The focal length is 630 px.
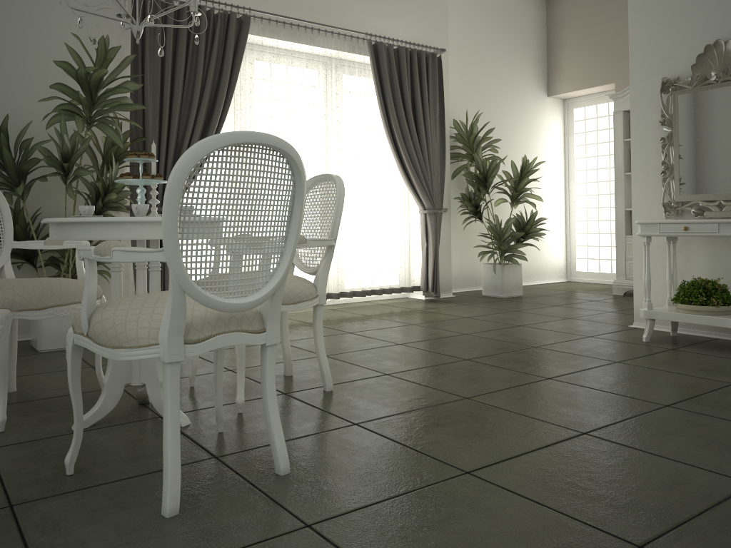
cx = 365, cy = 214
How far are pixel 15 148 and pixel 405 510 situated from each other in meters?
3.62

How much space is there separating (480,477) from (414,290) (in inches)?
184

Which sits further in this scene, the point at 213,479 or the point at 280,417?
the point at 280,417

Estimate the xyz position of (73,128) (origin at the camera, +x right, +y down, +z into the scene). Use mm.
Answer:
(-2188, -648, 4728)

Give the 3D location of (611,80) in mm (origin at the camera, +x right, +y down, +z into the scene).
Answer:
(3011, -1644, 7717)

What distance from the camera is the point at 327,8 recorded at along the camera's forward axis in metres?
6.08

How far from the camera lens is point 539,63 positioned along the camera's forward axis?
331 inches

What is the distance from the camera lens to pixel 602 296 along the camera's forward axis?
22.3 ft

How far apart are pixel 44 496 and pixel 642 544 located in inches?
65.1

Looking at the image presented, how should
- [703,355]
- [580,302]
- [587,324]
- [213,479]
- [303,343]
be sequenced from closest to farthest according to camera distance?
[213,479]
[703,355]
[303,343]
[587,324]
[580,302]

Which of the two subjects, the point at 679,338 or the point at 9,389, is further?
the point at 679,338

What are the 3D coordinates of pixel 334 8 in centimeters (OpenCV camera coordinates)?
(-30, -200, 613)

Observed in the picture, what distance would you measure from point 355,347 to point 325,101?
8.85 ft

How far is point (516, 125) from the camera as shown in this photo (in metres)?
8.11

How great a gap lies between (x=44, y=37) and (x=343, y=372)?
334 centimetres

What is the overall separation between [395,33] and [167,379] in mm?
5421

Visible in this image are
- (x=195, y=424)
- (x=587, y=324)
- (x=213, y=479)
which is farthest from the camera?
(x=587, y=324)

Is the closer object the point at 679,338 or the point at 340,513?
the point at 340,513

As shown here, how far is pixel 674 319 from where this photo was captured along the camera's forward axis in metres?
4.03

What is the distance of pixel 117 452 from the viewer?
221cm

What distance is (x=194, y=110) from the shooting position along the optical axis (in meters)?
4.97

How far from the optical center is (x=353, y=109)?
6214mm

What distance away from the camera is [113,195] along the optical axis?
4.16m
